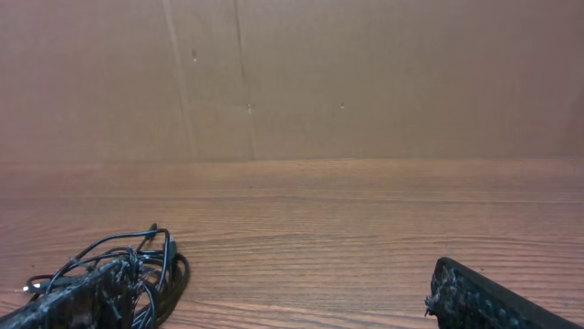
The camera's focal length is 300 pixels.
I need to know: is pixel (x=560, y=213) nearer the camera than pixel (x=460, y=48) is? Return a boolean. Answer: true
depth of pixel (x=526, y=116)
(in inches) Just the number. Answer: 21.8
So is pixel (x=391, y=300) further from the camera than 30 inches, would you say? Return a boolean. Answer: false
How much distance separates the camera from pixel (x=449, y=246)? (in inches) Just the number. Answer: 14.4
Pixel (x=150, y=281): less than 20 inches from camera? Return a boolean. Answer: true
